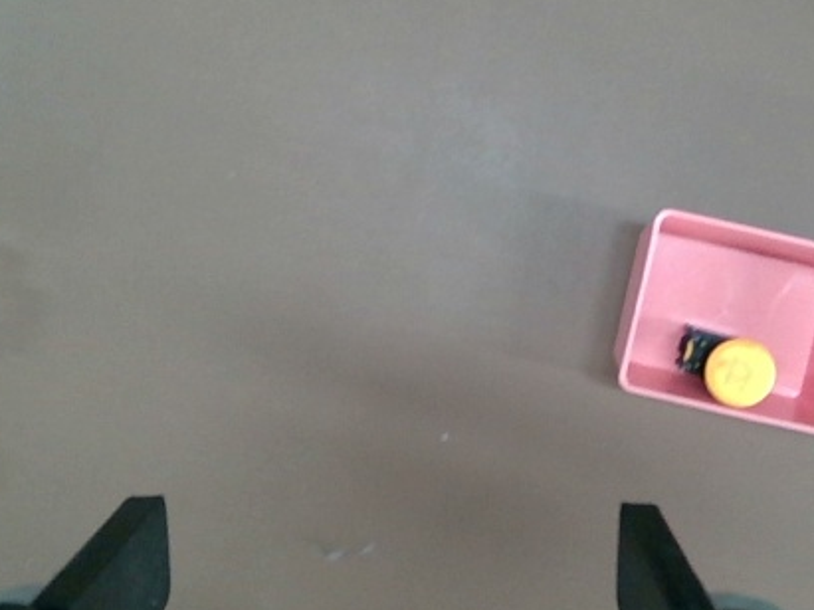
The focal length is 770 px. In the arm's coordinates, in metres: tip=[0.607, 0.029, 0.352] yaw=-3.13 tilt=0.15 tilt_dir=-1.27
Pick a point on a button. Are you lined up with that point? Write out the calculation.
Button: at (733, 369)
Going straight down, the gripper lands at: (452, 343)
Offset right in the image ≈ 0.162 m
Offset up in the image ≈ -0.008 m
Image right, in the arm's axes = (cos(yaw), sin(yaw)) = (cos(-3.13), sin(-3.13)) = (-1.000, -0.012)
Image up, in the arm's axes = (-sin(yaw), cos(yaw)) = (0.012, -1.000)
Move = offset right × image right + offset up × image up = 0.162 × (-1.000, -0.012) + (-0.008) × (0.012, -1.000) = (-0.162, 0.006) m
Goal = tip + move = (0.607, 0.029) + (-0.162, 0.006) = (0.445, 0.035) m
Length of the move = √((-0.162)² + 0.006²) = 0.162 m
Lined up (within 0.02 m)? 0.162 ≥ 0.02, so no
